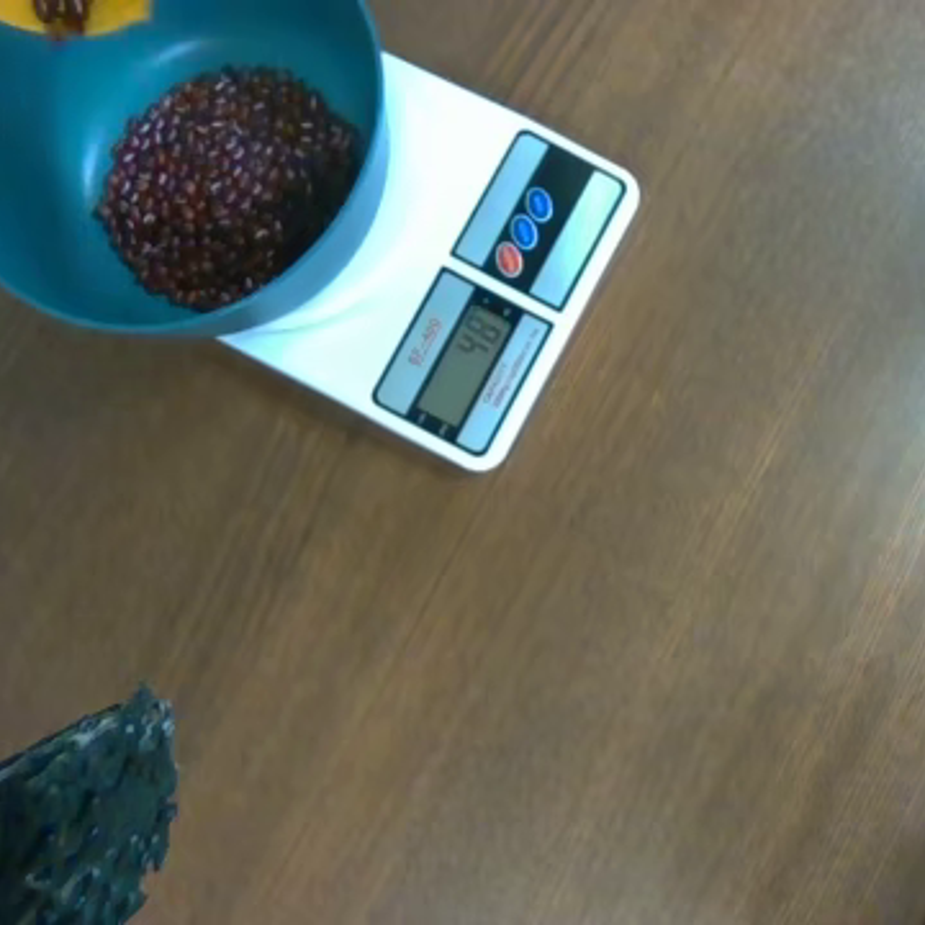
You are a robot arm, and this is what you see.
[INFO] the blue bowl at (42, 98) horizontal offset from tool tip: 21.5 centimetres left
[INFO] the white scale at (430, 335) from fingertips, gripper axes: 6.2 centimetres left; 3.8 centimetres down; 28.2 centimetres forward
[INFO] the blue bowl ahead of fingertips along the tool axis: 29.5 centimetres
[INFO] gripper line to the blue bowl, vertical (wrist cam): 5.8 centimetres up
